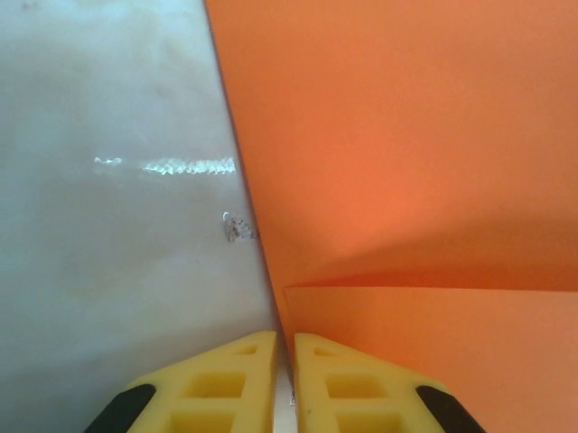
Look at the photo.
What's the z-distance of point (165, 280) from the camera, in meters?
0.075
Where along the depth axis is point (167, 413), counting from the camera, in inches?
2.2
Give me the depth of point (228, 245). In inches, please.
3.3
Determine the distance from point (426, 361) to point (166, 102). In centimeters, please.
9.8
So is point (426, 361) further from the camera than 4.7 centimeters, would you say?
Yes
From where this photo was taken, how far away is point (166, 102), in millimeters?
71
